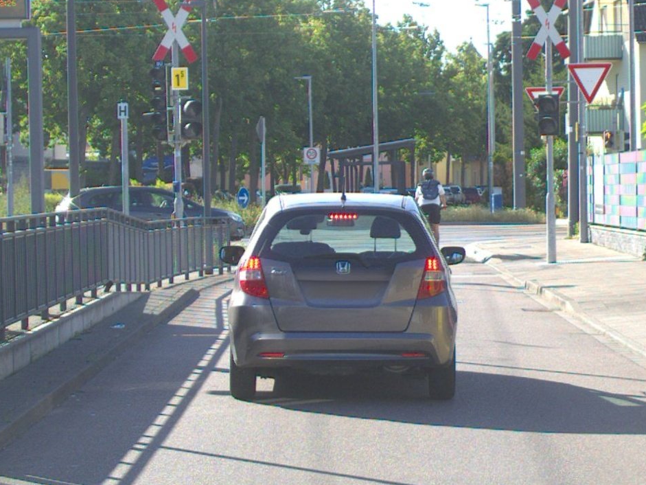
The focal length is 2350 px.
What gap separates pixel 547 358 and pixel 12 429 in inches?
327

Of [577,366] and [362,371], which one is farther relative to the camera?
[577,366]

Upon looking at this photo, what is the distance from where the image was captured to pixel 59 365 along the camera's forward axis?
18678mm

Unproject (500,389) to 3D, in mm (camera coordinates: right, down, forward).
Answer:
(1380, 1131, 18256)

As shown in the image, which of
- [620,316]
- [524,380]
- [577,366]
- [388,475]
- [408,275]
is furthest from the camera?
[620,316]

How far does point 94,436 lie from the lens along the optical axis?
14663mm

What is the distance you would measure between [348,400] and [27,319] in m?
3.12

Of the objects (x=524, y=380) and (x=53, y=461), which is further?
(x=524, y=380)

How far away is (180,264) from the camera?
3419 cm

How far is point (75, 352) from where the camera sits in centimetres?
2030

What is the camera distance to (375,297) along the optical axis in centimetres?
1634

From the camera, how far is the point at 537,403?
1716 centimetres

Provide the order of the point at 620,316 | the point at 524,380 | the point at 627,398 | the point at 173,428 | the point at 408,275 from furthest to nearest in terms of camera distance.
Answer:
the point at 620,316
the point at 524,380
the point at 627,398
the point at 408,275
the point at 173,428

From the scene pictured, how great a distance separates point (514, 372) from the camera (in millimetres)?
19907

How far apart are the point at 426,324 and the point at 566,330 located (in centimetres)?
932

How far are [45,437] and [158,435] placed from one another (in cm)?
70

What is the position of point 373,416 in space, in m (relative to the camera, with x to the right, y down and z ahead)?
(0.34, 1.18, 16.08)

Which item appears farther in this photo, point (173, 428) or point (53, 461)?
point (173, 428)

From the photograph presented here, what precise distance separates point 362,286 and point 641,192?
29.5m

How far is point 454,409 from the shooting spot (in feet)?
54.7

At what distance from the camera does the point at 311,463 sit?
13.4 meters

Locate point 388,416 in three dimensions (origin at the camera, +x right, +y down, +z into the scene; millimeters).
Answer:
(452, 1185, 16128)

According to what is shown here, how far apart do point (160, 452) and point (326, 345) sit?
8.71 feet
